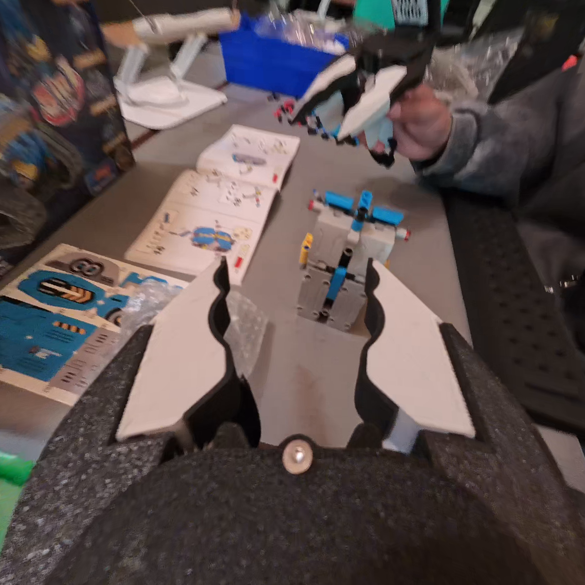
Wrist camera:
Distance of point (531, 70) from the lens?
106.8 centimeters
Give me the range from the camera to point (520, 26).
108.1 centimeters
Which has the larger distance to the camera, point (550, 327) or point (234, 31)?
point (234, 31)
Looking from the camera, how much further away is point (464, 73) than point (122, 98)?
37.3 centimeters
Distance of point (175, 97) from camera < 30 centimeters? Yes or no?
no
